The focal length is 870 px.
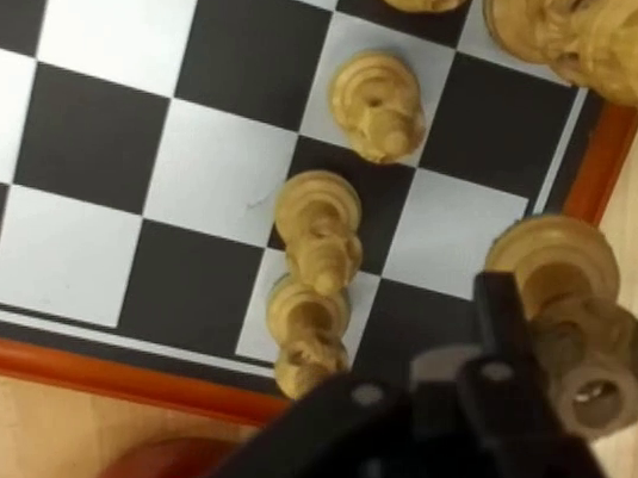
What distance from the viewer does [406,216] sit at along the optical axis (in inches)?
11.64

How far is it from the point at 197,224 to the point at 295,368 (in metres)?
0.064

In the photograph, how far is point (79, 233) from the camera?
11.53 inches

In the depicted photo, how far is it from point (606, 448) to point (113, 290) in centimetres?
20.6

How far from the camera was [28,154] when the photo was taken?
0.934ft

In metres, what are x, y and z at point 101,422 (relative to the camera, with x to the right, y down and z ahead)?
(-0.078, 0.067, 0.334)

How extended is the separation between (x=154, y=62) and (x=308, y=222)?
2.66 inches

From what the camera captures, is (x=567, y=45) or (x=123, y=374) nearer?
(x=567, y=45)

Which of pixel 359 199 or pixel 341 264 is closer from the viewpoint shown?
pixel 341 264

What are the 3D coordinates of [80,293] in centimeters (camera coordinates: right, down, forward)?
(-7.7, 1.8, 29.9)

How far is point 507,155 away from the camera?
289 millimetres

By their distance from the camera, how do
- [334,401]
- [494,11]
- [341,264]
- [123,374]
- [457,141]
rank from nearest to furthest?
[334,401] < [341,264] < [494,11] < [457,141] < [123,374]

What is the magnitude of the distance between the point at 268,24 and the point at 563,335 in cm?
15.7

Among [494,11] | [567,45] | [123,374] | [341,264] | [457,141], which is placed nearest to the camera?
[567,45]

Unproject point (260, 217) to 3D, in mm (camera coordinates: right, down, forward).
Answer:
(-19, -7, 293)

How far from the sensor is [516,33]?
26.0 centimetres

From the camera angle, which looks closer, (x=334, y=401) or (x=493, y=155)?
(x=334, y=401)

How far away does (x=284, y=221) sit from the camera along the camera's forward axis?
0.925 feet

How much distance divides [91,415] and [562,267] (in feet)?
0.692

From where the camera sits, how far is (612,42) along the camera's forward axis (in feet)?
0.594

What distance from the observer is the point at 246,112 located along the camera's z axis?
282 millimetres

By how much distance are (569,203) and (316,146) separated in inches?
3.54

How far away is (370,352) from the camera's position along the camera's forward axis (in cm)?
31.3
